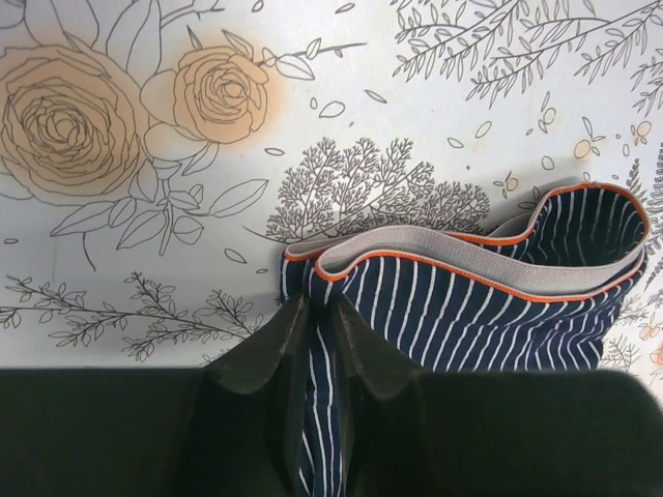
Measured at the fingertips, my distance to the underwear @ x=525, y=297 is 7.9 centimetres.
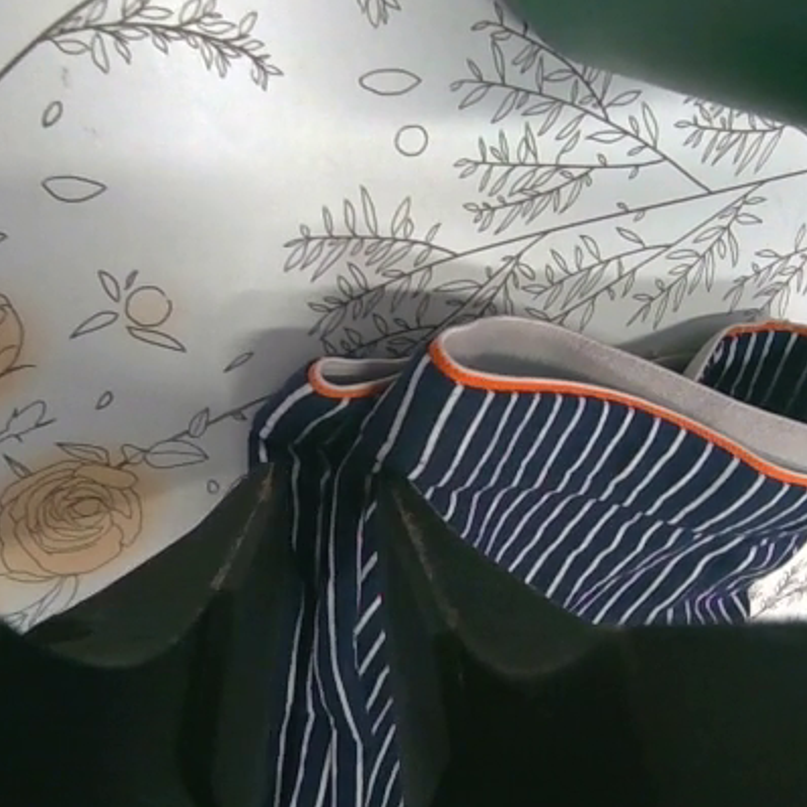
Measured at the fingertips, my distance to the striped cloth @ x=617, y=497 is 6.3 centimetres.
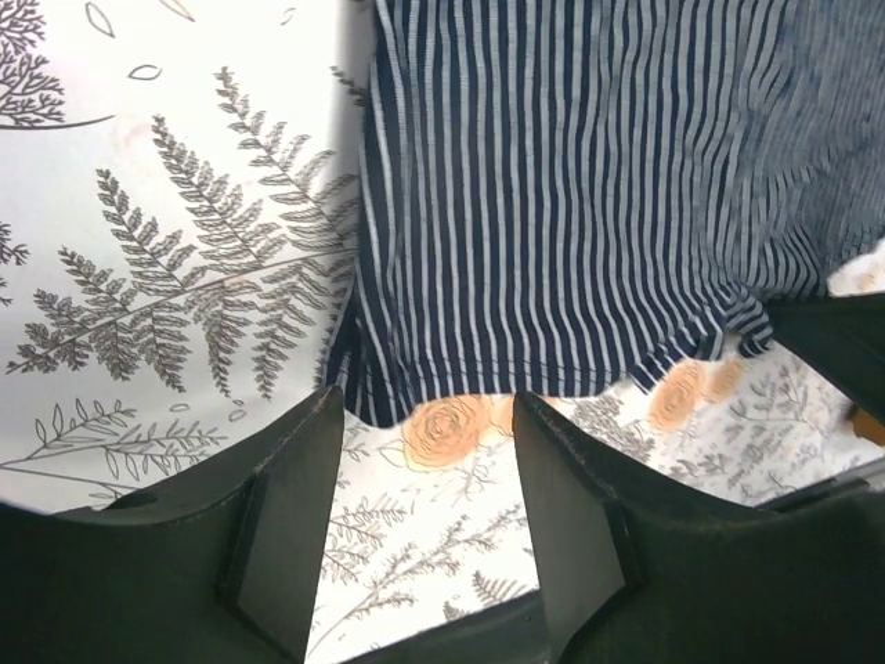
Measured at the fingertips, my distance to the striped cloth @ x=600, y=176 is 11.0 centimetres.
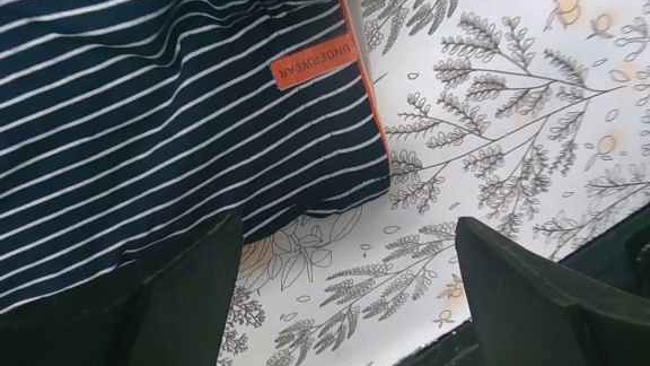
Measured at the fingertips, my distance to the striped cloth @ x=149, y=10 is 8.8 centimetres.
